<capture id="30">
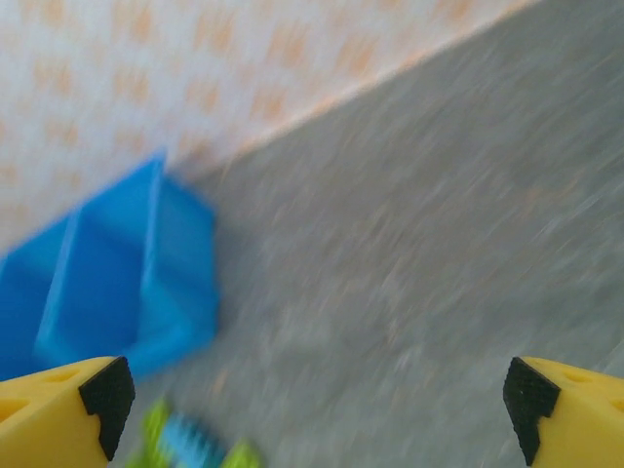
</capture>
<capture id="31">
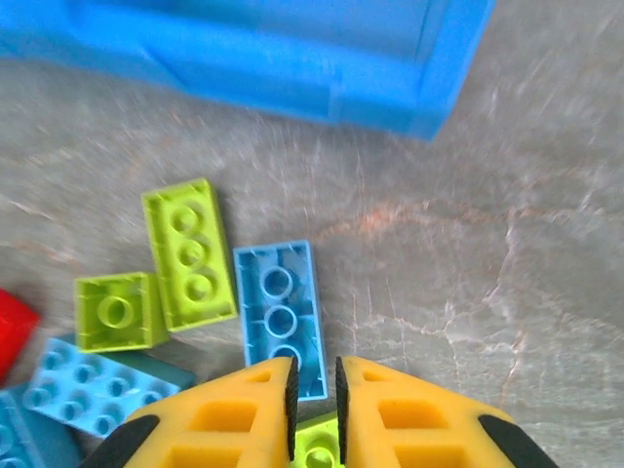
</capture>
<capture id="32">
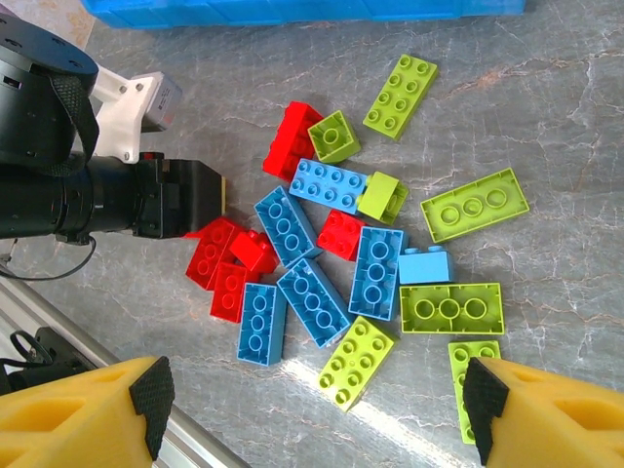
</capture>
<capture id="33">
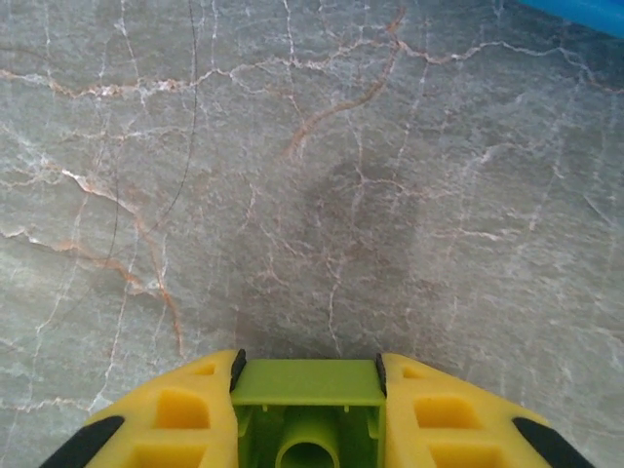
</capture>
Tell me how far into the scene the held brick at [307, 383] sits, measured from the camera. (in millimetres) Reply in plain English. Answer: Its depth is about 80 millimeters.
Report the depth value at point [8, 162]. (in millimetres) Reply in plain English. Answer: I'd estimate 106 millimeters.
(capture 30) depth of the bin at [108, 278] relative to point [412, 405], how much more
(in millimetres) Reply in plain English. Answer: 193 millimeters, approximately.
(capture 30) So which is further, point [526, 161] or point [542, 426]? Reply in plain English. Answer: Point [526, 161] is the farther one.
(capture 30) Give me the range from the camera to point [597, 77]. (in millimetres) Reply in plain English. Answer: It's about 372 millimeters away.
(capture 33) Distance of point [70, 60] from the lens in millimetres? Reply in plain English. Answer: About 102 millimeters from the camera.
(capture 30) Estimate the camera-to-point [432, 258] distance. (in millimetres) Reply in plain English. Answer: Around 359 millimeters.
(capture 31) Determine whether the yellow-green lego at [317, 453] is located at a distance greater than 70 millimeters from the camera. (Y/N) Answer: Y
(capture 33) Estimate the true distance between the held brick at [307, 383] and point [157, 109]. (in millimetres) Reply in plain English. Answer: 78 millimeters or so.
